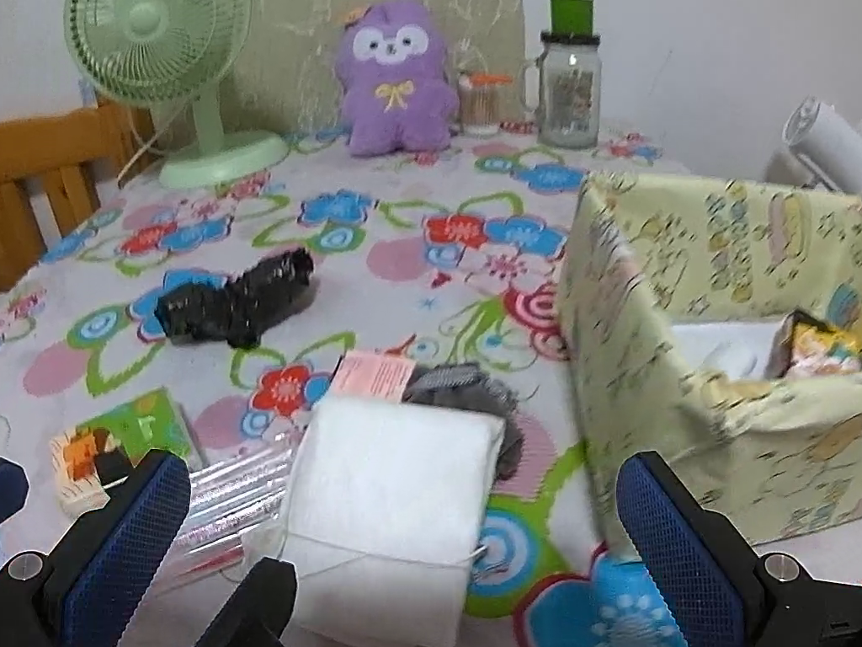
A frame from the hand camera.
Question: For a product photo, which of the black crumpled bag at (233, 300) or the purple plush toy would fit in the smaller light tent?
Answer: the black crumpled bag

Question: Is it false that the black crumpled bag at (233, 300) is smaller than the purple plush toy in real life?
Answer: no

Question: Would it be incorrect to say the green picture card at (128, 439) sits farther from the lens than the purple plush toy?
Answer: yes

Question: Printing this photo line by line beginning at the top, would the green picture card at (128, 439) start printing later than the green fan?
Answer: yes

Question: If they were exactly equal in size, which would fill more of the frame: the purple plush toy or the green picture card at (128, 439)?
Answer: the green picture card

